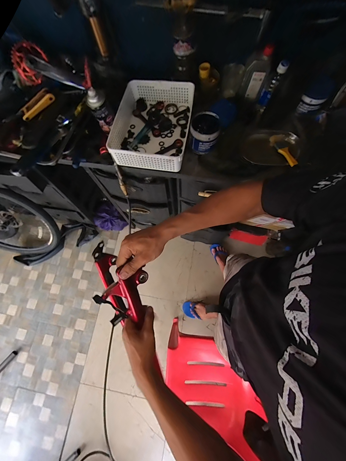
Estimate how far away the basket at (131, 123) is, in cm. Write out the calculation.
Edge pixels: (151, 80), (151, 170)
Actual span: about 31.7 cm
Span in pixels = 170 - 80 = 90 px
Focal length: about 190 px
Distance from the camera = focal length * actual span / span in pixels = 190 * 31.7 / 90 = 66.9 cm
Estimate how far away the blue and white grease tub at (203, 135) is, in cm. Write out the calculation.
Edge pixels: (204, 111), (204, 154)
Actual span: about 14.8 cm
Span in pixels = 154 - 111 = 43 px
Distance from the camera = focal length * actual span / span in pixels = 190 * 14.8 / 43 = 65.4 cm
